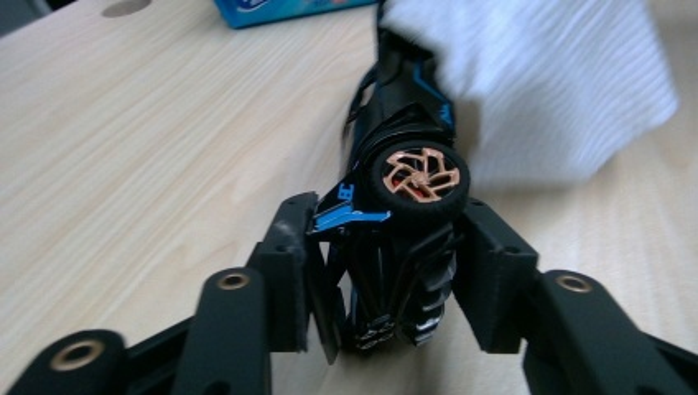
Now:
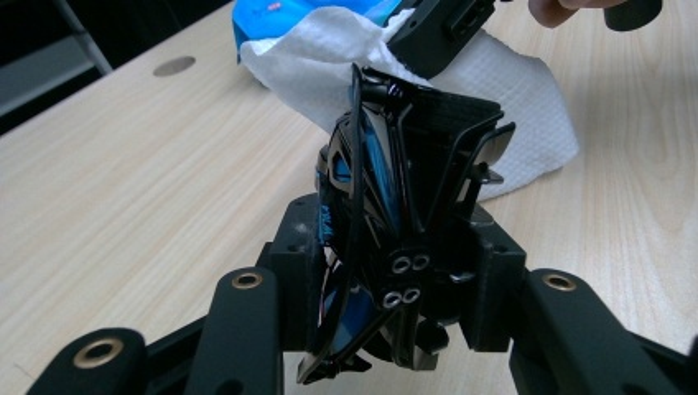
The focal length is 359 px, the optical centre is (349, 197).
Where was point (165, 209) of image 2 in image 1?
[115, 155]
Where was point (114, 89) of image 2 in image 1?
[54, 30]
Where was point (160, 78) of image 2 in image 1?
[110, 18]
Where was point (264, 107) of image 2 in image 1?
[231, 47]
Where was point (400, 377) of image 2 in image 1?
hidden
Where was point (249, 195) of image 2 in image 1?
[214, 137]
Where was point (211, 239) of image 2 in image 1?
[169, 186]
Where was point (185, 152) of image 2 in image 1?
[139, 94]
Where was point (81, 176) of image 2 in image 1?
[12, 122]
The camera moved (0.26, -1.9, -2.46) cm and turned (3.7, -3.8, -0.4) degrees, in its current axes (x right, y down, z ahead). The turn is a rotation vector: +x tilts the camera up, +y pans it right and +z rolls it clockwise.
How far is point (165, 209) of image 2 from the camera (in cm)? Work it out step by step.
Match in image 1: (115, 155)
Lens distortion: small
Corrected for the turn = (115, 155) rotated by (-3.7, 3.8, 0.4) degrees = (149, 178)
Shift in y = 178 - 209 = -31 px
Pixels from centre = 178 - 197 = -19 px
Depth = (focal length * move down - pixels from centre * move ahead) / shift = (359 * (-1.9) - (-19) * (-2.46)) / (-31) = (-682.1 - 46.74) / (-31) = -728.84 / (-31) = 23.5 cm
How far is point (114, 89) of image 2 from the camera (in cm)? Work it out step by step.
Match in image 1: (54, 30)
Lens distortion: small
Corrected for the turn = (54, 30) rotated by (-3.7, 3.8, 0.4) degrees = (100, 63)
Shift in y = 63 - 89 = -26 px
Pixels from centre = 63 - 197 = -134 px
Depth = (focal length * move down - pixels from centre * move ahead) / shift = (359 * (-1.9) - (-134) * (-2.46)) / (-26) = (-682.1 - 329.64) / (-26) = -1011.74 / (-26) = 38.9 cm
